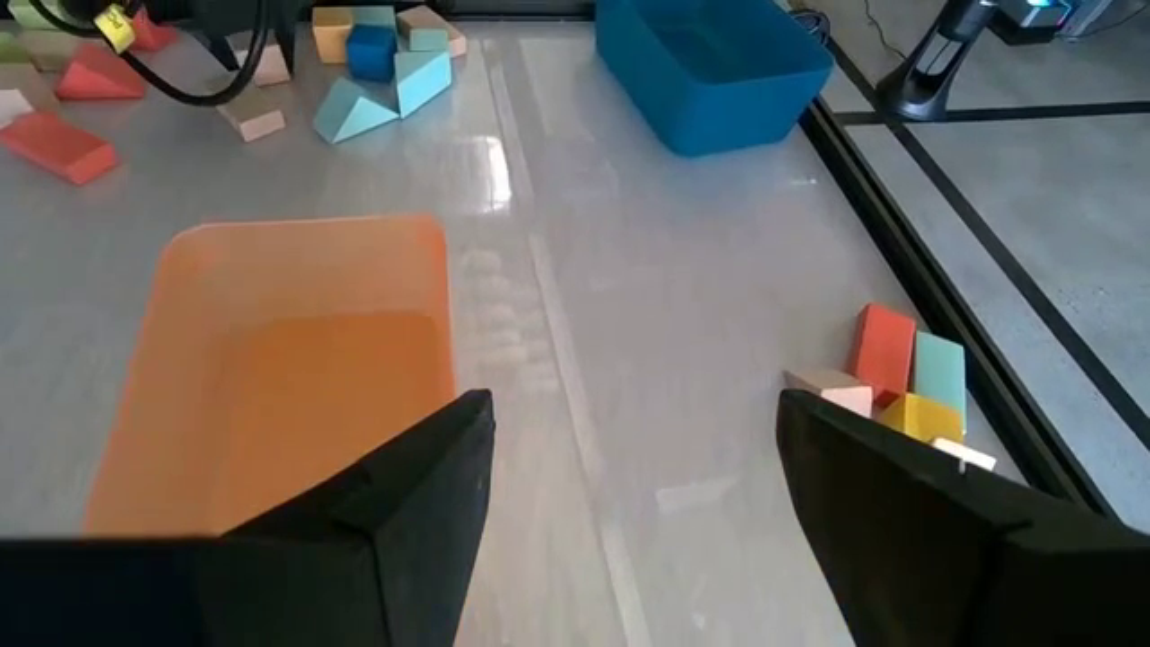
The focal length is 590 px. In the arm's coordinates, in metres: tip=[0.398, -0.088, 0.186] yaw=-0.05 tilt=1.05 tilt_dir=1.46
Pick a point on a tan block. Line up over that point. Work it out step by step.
Tan block: at (832, 378)
Where the gripper would land: (553, 636)
Offset right in the image: about 0.150 m
Offset up in the image: about 0.127 m
Image right, in the arm's axes = (cos(yaw), sin(yaw)) = (cos(-0.05), sin(-0.05)) = (0.999, -0.050)
Image up, in the arm's axes = (-sin(yaw), cos(yaw)) = (0.050, 0.999)
Move = offset right * image right + offset up * image up = 0.150 * (0.999, -0.050) + 0.127 * (0.050, 0.999) = (0.156, 0.119) m
Target = tip + move = (0.398, -0.088) + (0.156, 0.119) = (0.554, 0.031) m
Length of the move = sqrt(0.156^2 + 0.119^2) = 0.196 m
Already lined up (within 0.02 m)? 0.196 >= 0.02, so no
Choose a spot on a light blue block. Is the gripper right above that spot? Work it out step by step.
Light blue block: at (349, 114)
Where the gripper would land: (553, 636)
Offset right in the image: about -0.155 m
Offset up in the image: about 0.320 m
Image right, in the arm's axes = (cos(yaw), sin(yaw)) = (cos(-0.05), sin(-0.05)) = (0.999, -0.050)
Image up, in the arm's axes = (-sin(yaw), cos(yaw)) = (0.050, 0.999)
Move = offset right * image right + offset up * image up = -0.155 * (0.999, -0.050) + 0.320 * (0.050, 0.999) = (-0.139, 0.327) m
Target = tip + move = (0.398, -0.088) + (-0.139, 0.327) = (0.259, 0.239) m
Length of the move = sqrt((-0.139)^2 + 0.327^2) = 0.355 m
Lined up (within 0.02 m)? 0.355 >= 0.02, so no
